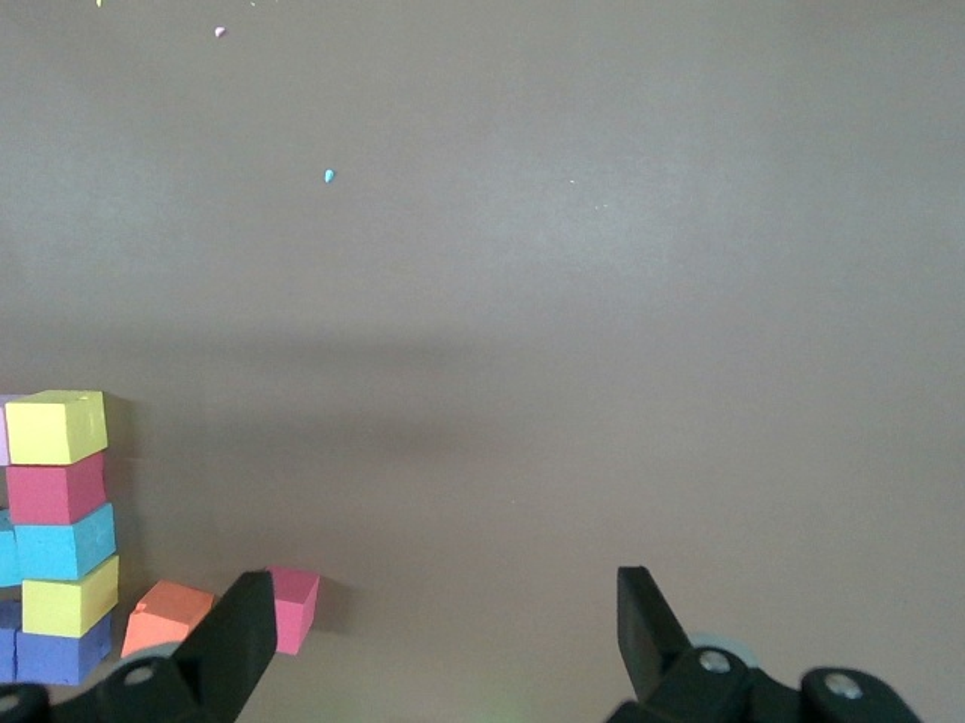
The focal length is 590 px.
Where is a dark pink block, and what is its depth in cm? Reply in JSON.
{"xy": [49, 496], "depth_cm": 57.6}
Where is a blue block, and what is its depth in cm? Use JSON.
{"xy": [55, 550], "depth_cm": 58.5}
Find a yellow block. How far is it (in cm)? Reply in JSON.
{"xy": [55, 428], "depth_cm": 56.6}
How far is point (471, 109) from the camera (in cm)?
57.3
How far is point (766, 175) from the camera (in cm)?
58.0
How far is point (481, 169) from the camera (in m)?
0.583
